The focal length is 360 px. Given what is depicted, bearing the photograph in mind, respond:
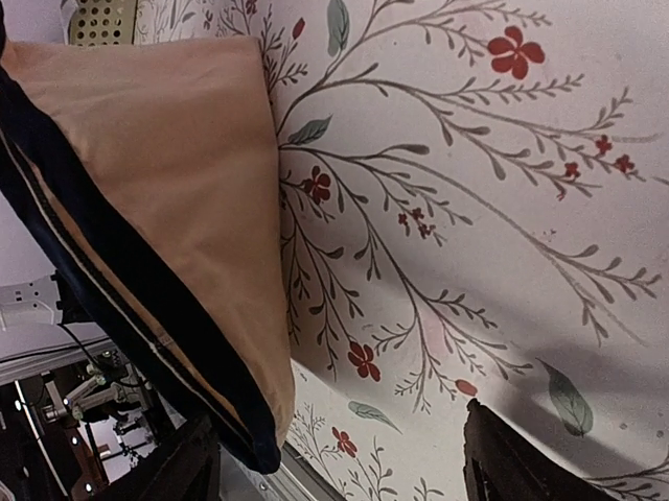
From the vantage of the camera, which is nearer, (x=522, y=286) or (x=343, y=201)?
(x=522, y=286)

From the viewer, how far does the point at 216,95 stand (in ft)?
0.41

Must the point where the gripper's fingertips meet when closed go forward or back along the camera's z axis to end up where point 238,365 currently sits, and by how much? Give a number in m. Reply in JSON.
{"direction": "forward", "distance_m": 0.018}

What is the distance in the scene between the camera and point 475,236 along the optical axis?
0.306 feet

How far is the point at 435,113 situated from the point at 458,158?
0.048 ft

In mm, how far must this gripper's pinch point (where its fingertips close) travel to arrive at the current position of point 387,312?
47

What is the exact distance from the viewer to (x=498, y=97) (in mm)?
78

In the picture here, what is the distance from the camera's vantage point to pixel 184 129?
114mm

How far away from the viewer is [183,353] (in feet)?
0.34

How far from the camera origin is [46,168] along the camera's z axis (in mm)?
86

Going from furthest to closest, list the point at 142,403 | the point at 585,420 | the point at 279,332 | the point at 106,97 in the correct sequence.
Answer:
the point at 142,403 → the point at 279,332 → the point at 106,97 → the point at 585,420

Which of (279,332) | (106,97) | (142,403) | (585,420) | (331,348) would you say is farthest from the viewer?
(142,403)

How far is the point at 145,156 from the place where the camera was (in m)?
0.10

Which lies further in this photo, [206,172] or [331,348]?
[331,348]

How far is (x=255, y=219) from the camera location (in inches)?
5.35

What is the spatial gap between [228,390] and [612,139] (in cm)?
13.0

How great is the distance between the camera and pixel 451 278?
0.10 metres

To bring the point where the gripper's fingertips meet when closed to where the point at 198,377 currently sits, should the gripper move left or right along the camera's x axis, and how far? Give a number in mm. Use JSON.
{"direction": "left", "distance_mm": 46}

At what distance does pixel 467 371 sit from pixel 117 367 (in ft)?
4.72

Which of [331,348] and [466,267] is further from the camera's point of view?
[331,348]

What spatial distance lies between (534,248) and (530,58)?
0.156 feet

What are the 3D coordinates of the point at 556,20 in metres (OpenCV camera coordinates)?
(0.052, -0.053, 0.060)

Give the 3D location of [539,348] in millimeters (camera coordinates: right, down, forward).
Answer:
(56, 27, 84)

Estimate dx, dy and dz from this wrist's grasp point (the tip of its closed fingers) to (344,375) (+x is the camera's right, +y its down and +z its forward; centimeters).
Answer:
(0.2, 0.5, 6.1)

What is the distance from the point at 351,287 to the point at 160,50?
0.13 metres

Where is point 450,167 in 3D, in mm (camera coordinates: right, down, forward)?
(32, -22, 94)

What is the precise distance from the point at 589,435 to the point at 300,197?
137 mm
